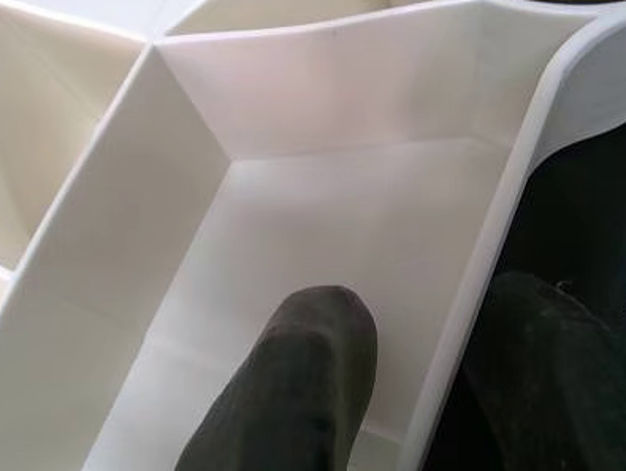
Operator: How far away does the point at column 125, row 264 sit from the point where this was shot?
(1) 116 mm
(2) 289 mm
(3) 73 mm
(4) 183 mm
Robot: 1
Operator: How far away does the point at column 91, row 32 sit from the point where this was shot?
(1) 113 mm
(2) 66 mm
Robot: 1
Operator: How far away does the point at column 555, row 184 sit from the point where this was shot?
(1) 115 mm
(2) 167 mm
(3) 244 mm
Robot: 1
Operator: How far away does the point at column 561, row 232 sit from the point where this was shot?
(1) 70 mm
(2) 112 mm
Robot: 2
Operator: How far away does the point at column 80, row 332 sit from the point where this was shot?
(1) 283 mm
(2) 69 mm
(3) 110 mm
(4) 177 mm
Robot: 3
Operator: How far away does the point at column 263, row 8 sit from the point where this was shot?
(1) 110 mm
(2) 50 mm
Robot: 1
